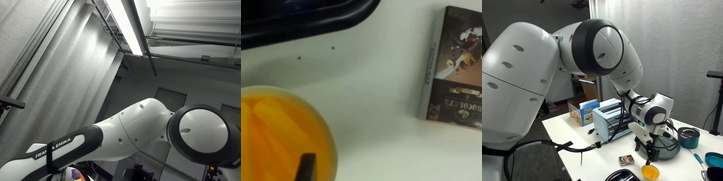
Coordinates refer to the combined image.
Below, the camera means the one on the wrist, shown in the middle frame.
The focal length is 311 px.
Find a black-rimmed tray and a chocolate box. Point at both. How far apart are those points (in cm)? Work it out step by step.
Black-rimmed tray: pixel (304, 24), depth ≈ 17.8 cm
Chocolate box: pixel (469, 70), depth ≈ 20.8 cm
Difference in the image plane ≈ 10.9 cm
Depth difference = 20.8 − 17.8 = 3.0 cm
Distance = √(difference in the image plane² + depth difference²) = √(10.9² + 3.0²) = 11.3 cm
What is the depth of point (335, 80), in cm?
21.5
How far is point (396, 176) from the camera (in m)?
0.226
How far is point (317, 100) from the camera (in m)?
0.215
